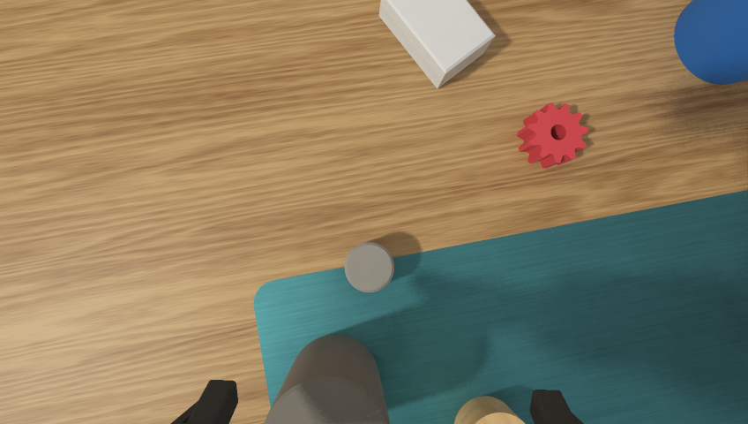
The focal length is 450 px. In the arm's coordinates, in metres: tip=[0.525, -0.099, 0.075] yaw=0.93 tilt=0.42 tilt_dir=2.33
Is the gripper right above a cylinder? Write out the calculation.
Cylinder: at (331, 386)
Going straight down, the gripper lands at: (368, 330)
Offset right in the image ~ -0.016 m
Offset up in the image ~ -0.005 m
Image right, in the arm's axes = (cos(yaw), sin(yaw)) = (cos(0.93), sin(0.93)) = (0.598, 0.802)
Image up, in the arm's axes = (-sin(yaw), cos(yaw)) = (-0.802, 0.598)
Move = offset right * image right + offset up * image up = -0.016 * (0.598, 0.802) + (-0.005) * (-0.802, 0.598) = (-0.006, -0.016) m
Goal = tip + move = (0.525, -0.099) + (-0.006, -0.016) = (0.519, -0.115) m
Distance to move = sqrt((-0.006)**2 + (-0.016)**2) = 0.017 m
Lined up (within 0.02 m)? 0.017 < 0.02, so yes
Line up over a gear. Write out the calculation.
Gear: at (561, 131)
Going straight down, the gripper lands at: (368, 330)
Offset right in the image ~ 0.106 m
Offset up in the image ~ 0.115 m
Image right, in the arm's axes = (cos(yaw), sin(yaw)) = (cos(0.93), sin(0.93)) = (0.598, 0.802)
Image up, in the arm's axes = (-sin(yaw), cos(yaw)) = (-0.802, 0.598)
Move = offset right * image right + offset up * image up = 0.106 * (0.598, 0.802) + 0.115 * (-0.802, 0.598) = (-0.029, 0.154) m
Goal = tip + move = (0.525, -0.099) + (-0.029, 0.154) = (0.496, 0.055) m
Distance to move = sqrt((-0.029)**2 + 0.154**2) = 0.157 m
Lined up to begin with (within 0.02 m)? 0.157 >= 0.02, so no
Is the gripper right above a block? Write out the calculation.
Block: at (437, 34)
Going straight down, the gripper lands at: (368, 330)
Offset right in the image ~ 0.033 m
Offset up in the image ~ 0.162 m
Image right, in the arm's axes = (cos(yaw), sin(yaw)) = (cos(0.93), sin(0.93)) = (0.598, 0.802)
Image up, in the arm's axes = (-sin(yaw), cos(yaw)) = (-0.802, 0.598)
Move = offset right * image right + offset up * image up = 0.033 * (0.598, 0.802) + 0.162 * (-0.802, 0.598) = (-0.110, 0.123) m
Goal = tip + move = (0.525, -0.099) + (-0.110, 0.123) = (0.415, 0.024) m
Distance to move = sqrt((-0.110)**2 + 0.123**2) = 0.165 m
Lined up (within 0.02 m)? 0.165 >= 0.02, so no
